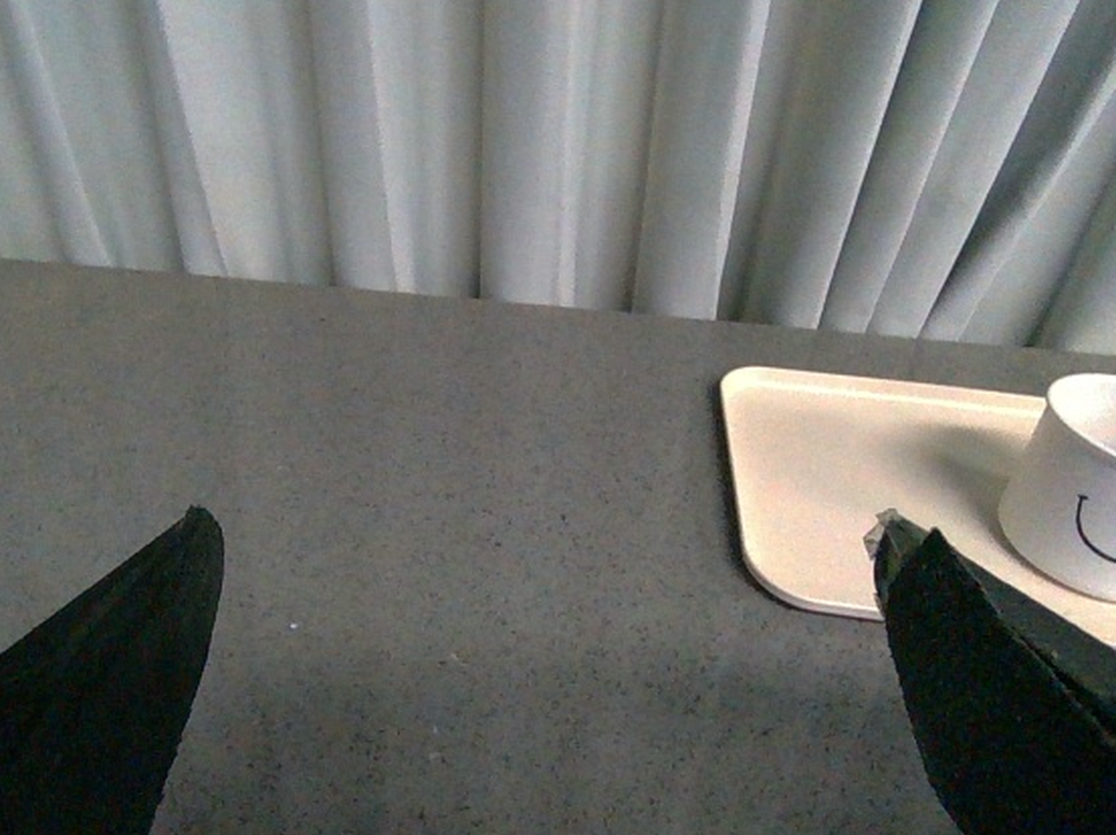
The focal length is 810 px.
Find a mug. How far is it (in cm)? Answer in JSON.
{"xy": [1074, 487], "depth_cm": 38.9}
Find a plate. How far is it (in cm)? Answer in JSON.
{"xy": [834, 483], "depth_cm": 49.5}
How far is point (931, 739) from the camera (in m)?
0.088
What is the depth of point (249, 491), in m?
0.478
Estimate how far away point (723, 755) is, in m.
0.335
